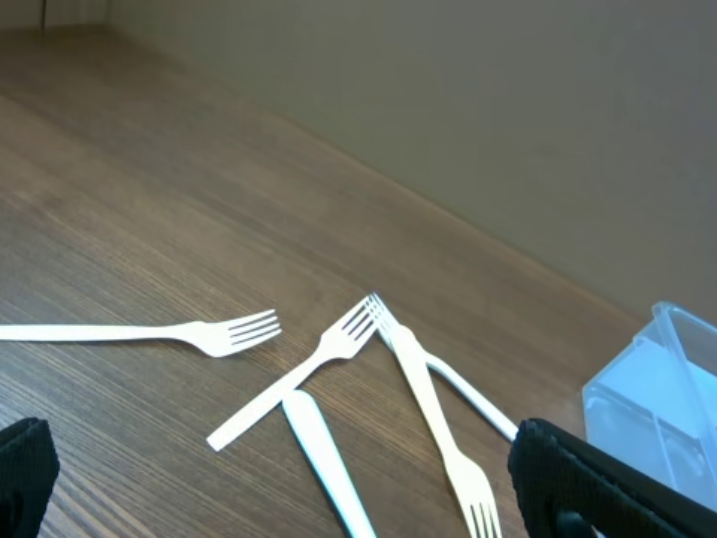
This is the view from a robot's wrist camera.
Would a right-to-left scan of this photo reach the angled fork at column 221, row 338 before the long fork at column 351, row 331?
No.
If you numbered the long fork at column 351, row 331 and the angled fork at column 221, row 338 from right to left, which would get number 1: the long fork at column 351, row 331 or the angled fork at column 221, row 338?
The long fork.
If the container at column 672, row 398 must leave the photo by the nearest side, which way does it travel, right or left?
Right.
